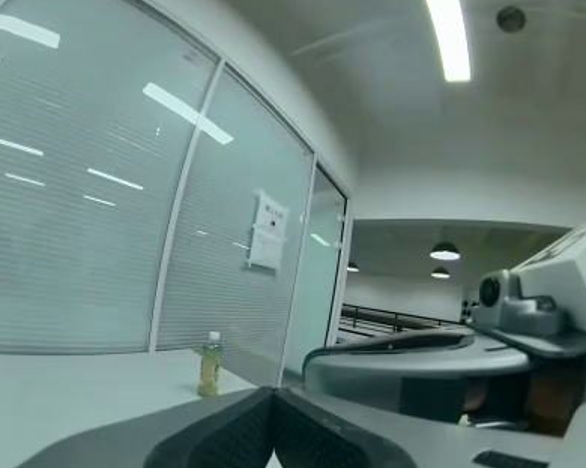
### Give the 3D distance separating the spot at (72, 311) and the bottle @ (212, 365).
57.1 cm

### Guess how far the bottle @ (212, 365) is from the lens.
57.6 cm

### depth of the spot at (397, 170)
274.2 cm

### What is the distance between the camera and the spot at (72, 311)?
56.3 cm

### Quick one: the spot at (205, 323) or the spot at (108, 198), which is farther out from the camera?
the spot at (205, 323)

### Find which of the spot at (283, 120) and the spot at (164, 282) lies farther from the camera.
the spot at (283, 120)

